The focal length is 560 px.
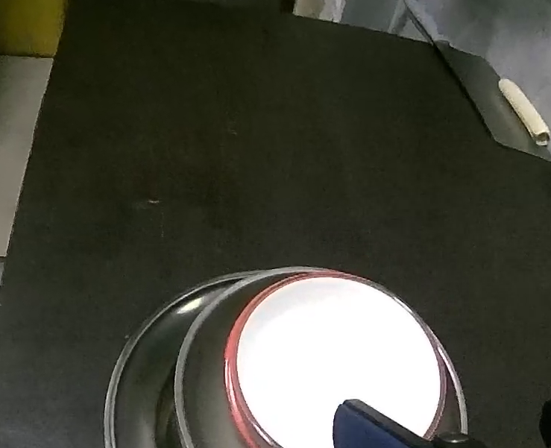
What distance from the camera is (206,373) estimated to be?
211 millimetres

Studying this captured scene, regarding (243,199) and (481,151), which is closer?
(243,199)

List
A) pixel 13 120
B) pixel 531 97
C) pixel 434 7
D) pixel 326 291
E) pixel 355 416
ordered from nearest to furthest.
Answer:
pixel 355 416
pixel 326 291
pixel 531 97
pixel 434 7
pixel 13 120

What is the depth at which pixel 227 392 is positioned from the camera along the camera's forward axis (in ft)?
0.673

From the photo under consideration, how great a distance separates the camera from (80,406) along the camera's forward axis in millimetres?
240

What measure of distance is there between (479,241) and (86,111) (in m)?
0.305

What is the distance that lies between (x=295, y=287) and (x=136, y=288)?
10.5 centimetres

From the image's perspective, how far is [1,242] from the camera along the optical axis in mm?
1162

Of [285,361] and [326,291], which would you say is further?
[326,291]

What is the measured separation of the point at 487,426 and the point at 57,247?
268 mm

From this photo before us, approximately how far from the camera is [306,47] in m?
0.537

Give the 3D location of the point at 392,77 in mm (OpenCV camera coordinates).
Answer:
(120, -144, 538)

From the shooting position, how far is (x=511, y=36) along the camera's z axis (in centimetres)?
58.4

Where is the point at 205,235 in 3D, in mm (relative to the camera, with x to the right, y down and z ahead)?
(-42, 7, 333)

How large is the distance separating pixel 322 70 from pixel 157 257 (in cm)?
27.8

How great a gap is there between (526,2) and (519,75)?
3.33 inches

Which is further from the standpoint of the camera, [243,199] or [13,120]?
[13,120]

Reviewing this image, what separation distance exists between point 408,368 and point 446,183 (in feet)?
0.837

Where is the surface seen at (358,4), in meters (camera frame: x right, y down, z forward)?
(0.142, -0.343, 0.834)

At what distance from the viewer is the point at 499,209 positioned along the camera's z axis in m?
0.435

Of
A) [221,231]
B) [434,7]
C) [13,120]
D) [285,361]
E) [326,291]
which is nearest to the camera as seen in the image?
[285,361]

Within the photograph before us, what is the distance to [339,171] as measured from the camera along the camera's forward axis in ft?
1.341

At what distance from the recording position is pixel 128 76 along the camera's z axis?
43.2 centimetres
